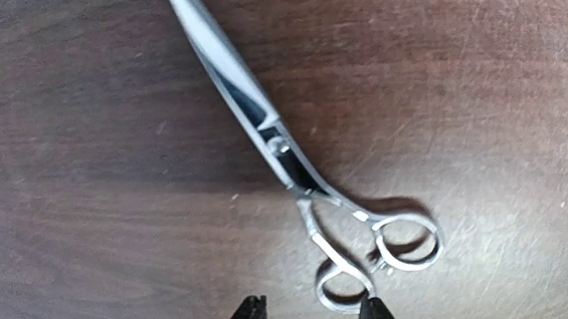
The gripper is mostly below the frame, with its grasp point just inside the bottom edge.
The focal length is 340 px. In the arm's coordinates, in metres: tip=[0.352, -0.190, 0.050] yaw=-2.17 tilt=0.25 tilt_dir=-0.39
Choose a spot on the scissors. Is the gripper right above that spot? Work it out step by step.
Scissors: at (238, 87)
Going straight down, the gripper lands at: (317, 250)
Gap right in the picture ≈ -0.027 m
Gap up in the picture ≈ 0.066 m
Picture right, in the arm's axes = (cos(yaw), sin(yaw)) = (cos(-2.17), sin(-2.17)) = (-0.564, -0.826)
Picture up, in the arm's axes = (-sin(yaw), cos(yaw)) = (0.826, -0.564)
Move = gap right * picture right + gap up * picture up = -0.027 * (-0.564, -0.826) + 0.066 * (0.826, -0.564) = (0.070, -0.015) m
Target = tip + move = (0.352, -0.190) + (0.070, -0.015) = (0.422, -0.205) m
Length of the move = sqrt(0.070^2 + (-0.015)^2) = 0.072 m
Lined up (within 0.02 m)? 0.072 >= 0.02, so no
